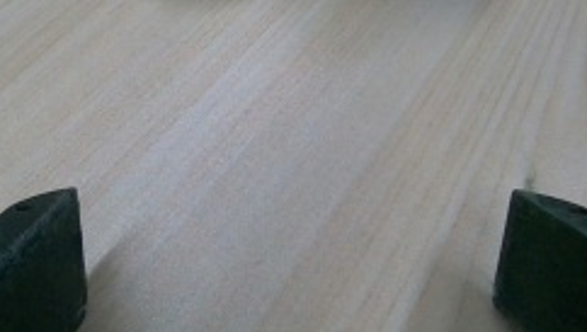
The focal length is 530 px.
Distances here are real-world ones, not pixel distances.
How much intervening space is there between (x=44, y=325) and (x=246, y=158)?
0.192 feet

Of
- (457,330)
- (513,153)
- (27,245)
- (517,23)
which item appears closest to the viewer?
(27,245)

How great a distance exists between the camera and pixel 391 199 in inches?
4.56

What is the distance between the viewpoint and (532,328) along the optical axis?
0.087m

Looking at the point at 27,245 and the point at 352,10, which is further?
the point at 352,10

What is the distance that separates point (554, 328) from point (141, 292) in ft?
0.235

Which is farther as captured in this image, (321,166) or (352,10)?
(352,10)

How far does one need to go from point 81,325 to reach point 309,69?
0.258ft

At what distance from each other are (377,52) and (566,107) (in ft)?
0.153

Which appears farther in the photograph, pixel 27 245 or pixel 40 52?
pixel 40 52

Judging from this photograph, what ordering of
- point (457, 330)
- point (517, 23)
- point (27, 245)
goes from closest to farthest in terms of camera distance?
point (27, 245) < point (457, 330) < point (517, 23)

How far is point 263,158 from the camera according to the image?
0.118 meters

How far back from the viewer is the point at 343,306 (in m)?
0.103

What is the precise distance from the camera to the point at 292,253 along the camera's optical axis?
0.108m

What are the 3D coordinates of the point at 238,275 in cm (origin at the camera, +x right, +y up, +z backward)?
(-1.1, -2.2, -10.4)

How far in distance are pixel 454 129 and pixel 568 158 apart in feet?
0.085

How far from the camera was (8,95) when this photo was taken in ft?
0.397

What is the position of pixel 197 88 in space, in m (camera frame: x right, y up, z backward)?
(-0.023, 0.019, -0.127)

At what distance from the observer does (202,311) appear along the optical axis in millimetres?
100

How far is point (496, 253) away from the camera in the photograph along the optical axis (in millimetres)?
112

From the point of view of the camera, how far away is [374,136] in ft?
0.406

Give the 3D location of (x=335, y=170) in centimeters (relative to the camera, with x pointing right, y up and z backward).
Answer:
(0.9, -0.1, -11.8)
